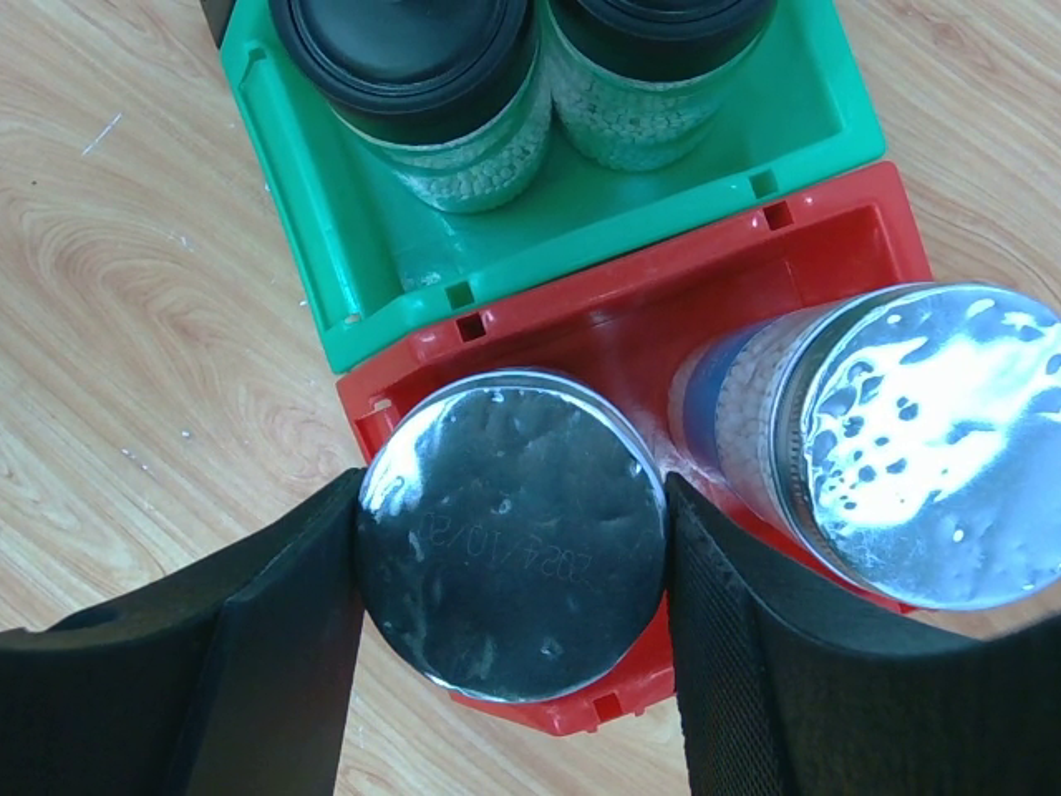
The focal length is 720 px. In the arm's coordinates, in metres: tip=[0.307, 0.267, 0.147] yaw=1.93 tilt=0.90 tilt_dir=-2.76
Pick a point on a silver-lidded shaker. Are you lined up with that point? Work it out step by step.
Silver-lidded shaker: pixel (511, 531)
Spot straight below the gripper: (515, 487)
Offset right in the image: about 0.001 m
Offset up in the image: about -0.005 m
Image right, in the arm's axes = (cos(yaw), sin(yaw)) = (cos(1.93), sin(1.93)) = (-0.352, 0.936)
Image up, in the arm's axes = (-sin(yaw), cos(yaw)) = (-0.936, -0.352)
Move = offset right * image right + offset up * image up = 0.001 * (-0.352, 0.936) + (-0.005) * (-0.936, -0.352) = (0.004, 0.003) m
Goal = tip + move = (0.307, 0.267) + (0.004, 0.003) = (0.311, 0.270) m
Distance to move = sqrt(0.004^2 + 0.003^2) = 0.005 m
Lined up (within 0.02 m)? 0.005 < 0.02, so yes
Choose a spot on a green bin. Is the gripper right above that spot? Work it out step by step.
Green bin: pixel (345, 249)
Spot straight below the gripper: (515, 487)
Offset right in the image: about -0.062 m
Offset up in the image: about 0.070 m
Image right, in the arm's axes = (cos(yaw), sin(yaw)) = (cos(1.93), sin(1.93)) = (-0.352, 0.936)
Image up, in the arm's axes = (-sin(yaw), cos(yaw)) = (-0.936, -0.352)
Move = offset right * image right + offset up * image up = -0.062 * (-0.352, 0.936) + 0.070 * (-0.936, -0.352) = (-0.044, -0.083) m
Goal = tip + move = (0.307, 0.267) + (-0.044, -0.083) = (0.263, 0.184) m
Distance to move = sqrt((-0.044)^2 + (-0.083)^2) = 0.094 m
Lined up (within 0.02 m)? 0.094 >= 0.02, so no
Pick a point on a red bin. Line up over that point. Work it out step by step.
Red bin: pixel (842, 209)
Spot straight below the gripper: (515, 487)
Offset right in the image: about 0.085 m
Offset up in the image: about 0.071 m
Image right, in the arm's axes = (cos(yaw), sin(yaw)) = (cos(1.93), sin(1.93)) = (-0.352, 0.936)
Image up, in the arm's axes = (-sin(yaw), cos(yaw)) = (-0.936, -0.352)
Move = offset right * image right + offset up * image up = 0.085 * (-0.352, 0.936) + 0.071 * (-0.936, -0.352) = (-0.096, 0.055) m
Goal = tip + move = (0.307, 0.267) + (-0.096, 0.055) = (0.211, 0.322) m
Distance to move = sqrt((-0.096)^2 + 0.055^2) = 0.111 m
Lined up to begin with (within 0.02 m)? 0.111 >= 0.02, so no
